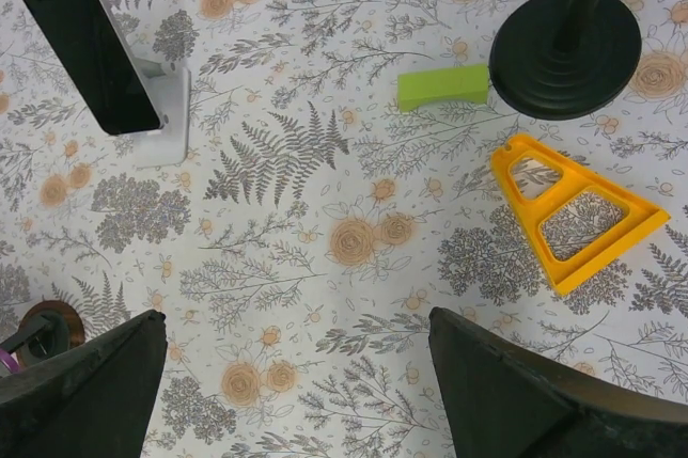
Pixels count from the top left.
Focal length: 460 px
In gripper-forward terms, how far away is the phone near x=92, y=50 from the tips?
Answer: 314 millimeters.
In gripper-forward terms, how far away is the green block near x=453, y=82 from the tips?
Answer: 288 millimeters.
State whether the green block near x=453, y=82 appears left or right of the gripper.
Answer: Right.
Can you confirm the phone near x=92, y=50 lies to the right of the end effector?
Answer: No.
